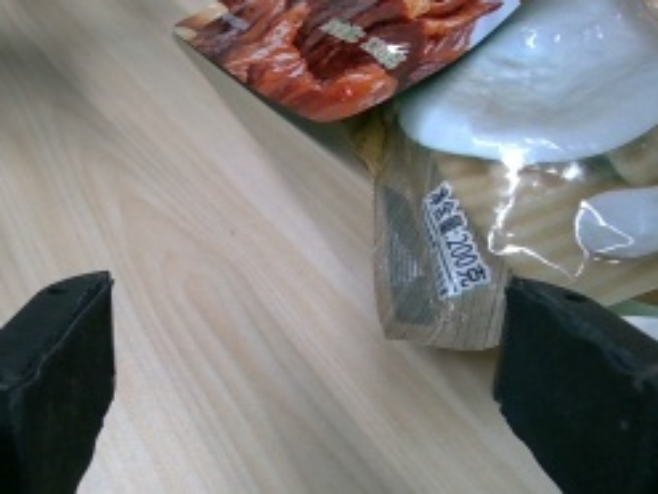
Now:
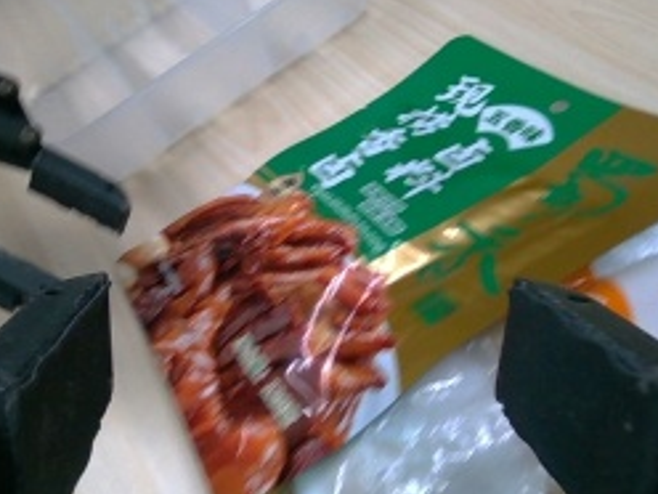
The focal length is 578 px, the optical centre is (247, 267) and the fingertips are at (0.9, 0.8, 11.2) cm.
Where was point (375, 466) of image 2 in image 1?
[499, 75]
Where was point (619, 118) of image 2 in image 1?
out of view
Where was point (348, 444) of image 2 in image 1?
[465, 66]
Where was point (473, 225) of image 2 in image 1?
out of view
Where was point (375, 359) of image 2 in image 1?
out of view
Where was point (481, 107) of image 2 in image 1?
out of view
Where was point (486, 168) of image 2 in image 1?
out of view
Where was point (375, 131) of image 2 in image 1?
out of view
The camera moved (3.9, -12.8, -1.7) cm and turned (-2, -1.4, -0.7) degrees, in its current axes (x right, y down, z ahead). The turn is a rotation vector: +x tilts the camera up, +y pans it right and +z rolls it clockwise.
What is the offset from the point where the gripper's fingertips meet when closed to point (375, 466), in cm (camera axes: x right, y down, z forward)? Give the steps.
In image 1: (499, 75)
Lens distortion: small
Without the rotation = (499, 75) rotated by (2, 1.4, 0.7) degrees = (522, 53)
Disparity in y = 53 - 466 = -413 px
Pixels from centre = 53 - 267 = -214 px
Depth = (focal length * move down - pixels from centre * move ahead) / disparity = (578 * (-12.8) - (-214) * (-1.7)) / (-413) = (-7398.4 - 363.8) / (-413) = -7762.2 / (-413) = 18.8 cm
Right of the camera = (x - centre x) * depth / focal length = (375 - 247) * 18.8 / 578 = 4.2 cm
Down from the camera = (y - centre y) * depth / focal length = (466 - 267) * 18.8 / 578 = 6.5 cm
From the fingertips = (right, down, depth) - fingertips = (4.2, 6.5, 18.8) - (0.9, 0.8, 11.2) = (3.3, 5.7, 7.6) cm
If I closed now, would that point be between the fingertips? no
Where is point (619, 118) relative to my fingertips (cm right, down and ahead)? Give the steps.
In image 1: out of view, so can't triangulate
Depth by eye ≈ 23.9 cm
Right of the camera ≈ 15.6 cm
Down from the camera ≈ -6.2 cm
From the fingertips = (right, down, depth) - fingertips = (15.6, -6.2, 23.9) - (0.9, 0.8, 11.2) = (14.7, -7.0, 12.7) cm
If I closed now, would that point be between the fingertips? no
